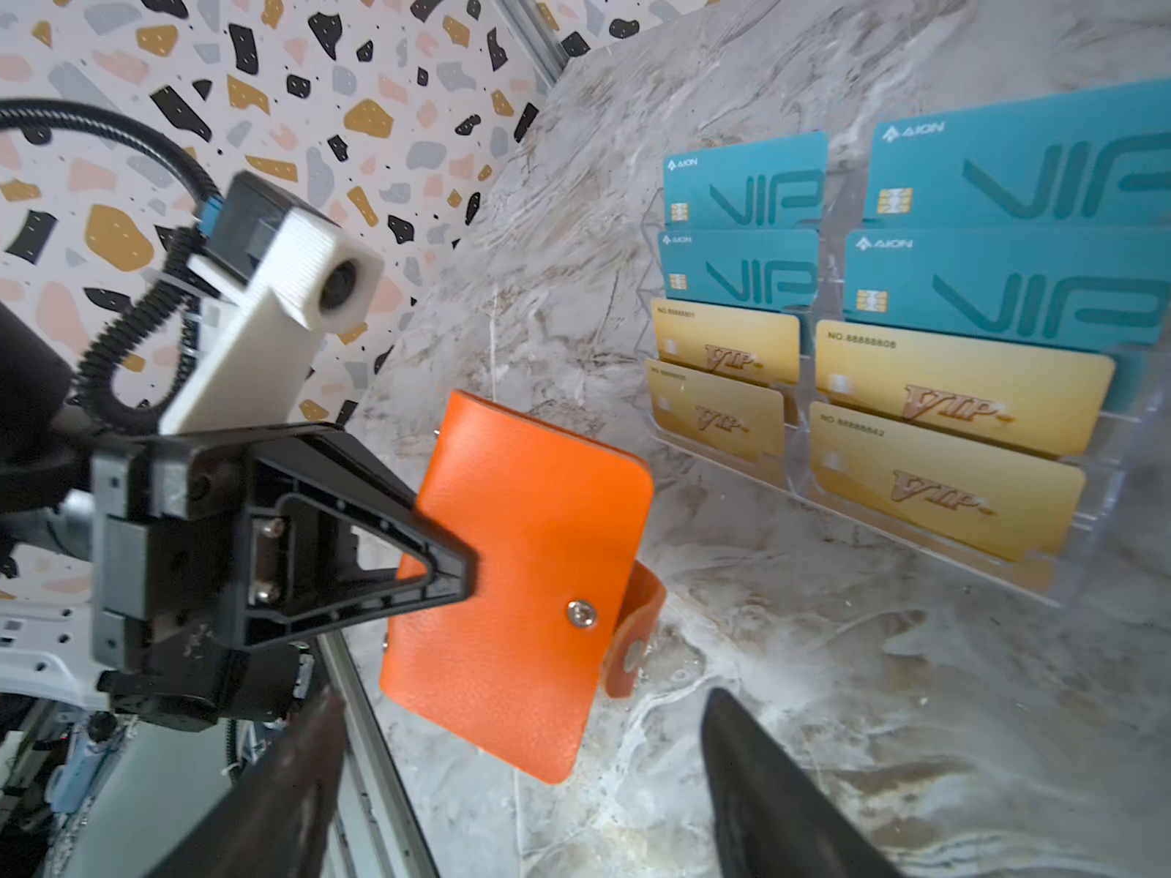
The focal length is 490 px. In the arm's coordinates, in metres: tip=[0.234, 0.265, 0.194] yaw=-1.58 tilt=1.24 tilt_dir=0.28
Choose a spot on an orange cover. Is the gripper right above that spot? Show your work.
Orange cover: at (491, 666)
Where the gripper would land: (799, 785)
Gap right in the image ≈ -0.048 m
Gap up in the image ≈ 0.026 m
Image right, in the arm's axes = (cos(yaw), sin(yaw)) = (cos(-1.58), sin(-1.58)) = (-0.009, -1.000)
Image up, in the arm's axes = (-sin(yaw), cos(yaw)) = (1.000, -0.009)
Move = gap right · image right + gap up · image up = -0.048 · (-0.009, -1.000) + 0.026 · (1.000, -0.009) = (0.026, 0.048) m
Target = tip + move = (0.234, 0.265) + (0.026, 0.048) = (0.260, 0.313) m
Distance to move = √(0.026² + 0.048²) = 0.055 m
Lined up (within 0.02 m)? 0.055 ≥ 0.02, so no
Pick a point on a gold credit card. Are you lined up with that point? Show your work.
Gold credit card: at (1018, 394)
Where the gripper would land: (799, 785)
Gap right in the image ≈ 0.118 m
Gap up in the image ≈ 0.091 m
Image right, in the arm's axes = (cos(yaw), sin(yaw)) = (cos(-1.58), sin(-1.58)) = (-0.009, -1.000)
Image up, in the arm's axes = (-sin(yaw), cos(yaw)) = (1.000, -0.009)
Move = gap right · image right + gap up · image up = 0.118 · (-0.009, -1.000) + 0.091 · (1.000, -0.009) = (0.090, -0.119) m
Target = tip + move = (0.234, 0.265) + (0.090, -0.119) = (0.324, 0.146) m
Distance to move = √(0.090² + (-0.119)²) = 0.149 m
Lined up (within 0.02 m)? 0.149 ≥ 0.02, so no
